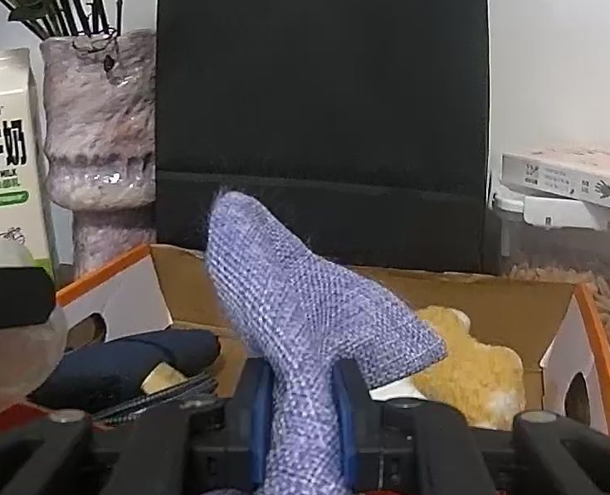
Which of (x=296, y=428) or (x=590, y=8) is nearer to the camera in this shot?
(x=296, y=428)

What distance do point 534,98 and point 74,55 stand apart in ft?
1.233

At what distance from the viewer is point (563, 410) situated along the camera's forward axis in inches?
12.63

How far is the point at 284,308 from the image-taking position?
0.150m

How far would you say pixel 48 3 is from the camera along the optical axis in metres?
0.462

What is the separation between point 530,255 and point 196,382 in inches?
9.44

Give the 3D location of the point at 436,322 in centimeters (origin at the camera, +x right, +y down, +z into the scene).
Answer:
(7.9, 4.5, 36.4)

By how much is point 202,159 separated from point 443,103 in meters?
0.186

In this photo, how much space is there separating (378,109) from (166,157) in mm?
172

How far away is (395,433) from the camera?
100mm

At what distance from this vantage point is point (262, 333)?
14.2cm

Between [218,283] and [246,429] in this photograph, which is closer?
[246,429]

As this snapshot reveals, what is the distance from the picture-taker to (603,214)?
1.201 feet

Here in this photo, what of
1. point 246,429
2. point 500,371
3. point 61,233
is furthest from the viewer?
point 61,233

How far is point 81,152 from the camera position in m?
0.473

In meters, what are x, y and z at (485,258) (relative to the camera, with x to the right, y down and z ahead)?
(0.125, 0.008, 0.417)

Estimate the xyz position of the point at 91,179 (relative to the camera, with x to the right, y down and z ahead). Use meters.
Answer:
(-0.174, -0.055, 0.481)

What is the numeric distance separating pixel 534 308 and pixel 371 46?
0.207 metres

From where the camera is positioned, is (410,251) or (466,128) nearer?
(466,128)

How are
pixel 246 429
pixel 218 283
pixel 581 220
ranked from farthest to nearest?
1. pixel 581 220
2. pixel 218 283
3. pixel 246 429

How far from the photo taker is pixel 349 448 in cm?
9.9

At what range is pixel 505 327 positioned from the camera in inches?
15.99

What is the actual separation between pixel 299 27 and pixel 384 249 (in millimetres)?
166
